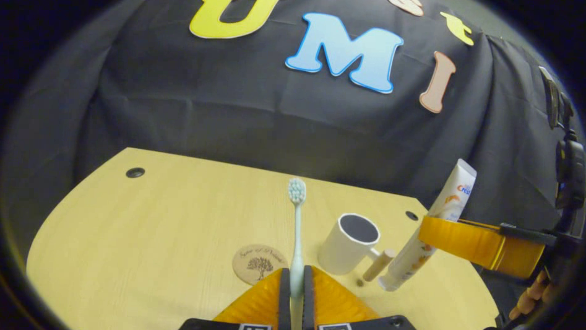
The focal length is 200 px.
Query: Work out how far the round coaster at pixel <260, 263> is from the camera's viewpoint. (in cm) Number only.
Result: 32.1
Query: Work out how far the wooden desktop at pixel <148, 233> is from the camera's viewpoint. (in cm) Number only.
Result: 29.8
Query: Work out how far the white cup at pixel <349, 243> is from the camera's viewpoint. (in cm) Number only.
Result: 30.3
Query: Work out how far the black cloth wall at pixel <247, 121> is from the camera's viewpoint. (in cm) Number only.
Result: 71.5
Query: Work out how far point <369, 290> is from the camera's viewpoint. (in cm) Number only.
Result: 31.7
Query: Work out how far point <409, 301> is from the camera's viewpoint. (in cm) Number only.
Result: 28.9
